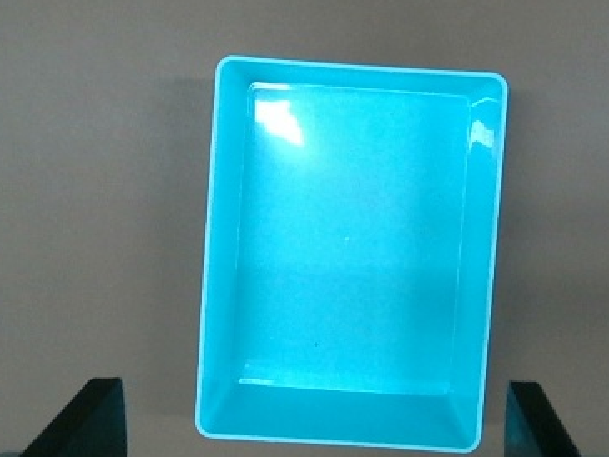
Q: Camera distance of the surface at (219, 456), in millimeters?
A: 678 mm.
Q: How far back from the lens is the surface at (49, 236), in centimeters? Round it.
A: 66 cm.
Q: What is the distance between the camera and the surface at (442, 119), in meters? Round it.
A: 0.62 m.
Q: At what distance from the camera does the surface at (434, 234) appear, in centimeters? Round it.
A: 64 cm.
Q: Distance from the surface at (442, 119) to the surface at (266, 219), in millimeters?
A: 200 mm.
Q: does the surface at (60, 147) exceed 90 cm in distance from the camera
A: No.
